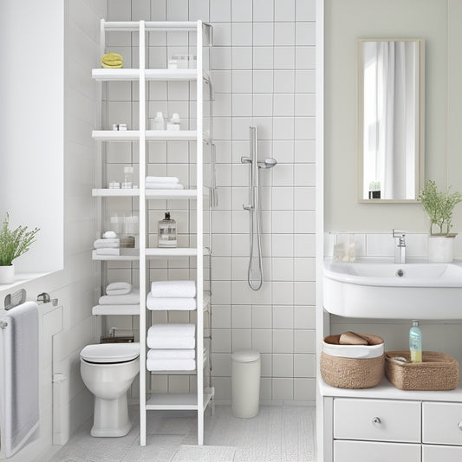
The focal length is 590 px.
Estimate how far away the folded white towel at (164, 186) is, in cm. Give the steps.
Opposite edges: (145, 185), (183, 186)
Physical size ~ 20.4 cm
Apparent size = sqrt((183 - 145)**2 + (186 - 185)**2) = 38 px
Depth = focal length * physical size / apparent size = 590 * 20.4 / 38 = 316.7 cm
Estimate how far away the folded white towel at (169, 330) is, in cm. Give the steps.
Opposite edges: (148, 330), (195, 330)
Physical size ~ 24.6 cm
Apparent size = 195 - 148 = 47 px
Depth = focal length * physical size / apparent size = 590 * 24.6 / 47 = 308.8 cm
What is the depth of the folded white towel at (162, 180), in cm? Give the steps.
Opposite edges: (145, 178), (179, 180)
Physical size ~ 18.1 cm
Apparent size = sqrt((179 - 145)**2 + (180 - 178)**2) = 34 px
Depth = focal length * physical size / apparent size = 590 * 18.1 / 34 = 314.1 cm
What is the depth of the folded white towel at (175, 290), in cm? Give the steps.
Opposite edges: (150, 289), (196, 289)
Physical size ~ 23.8 cm
Apparent size = 196 - 150 = 46 px
Depth = focal length * physical size / apparent size = 590 * 23.8 / 46 = 305.3 cm
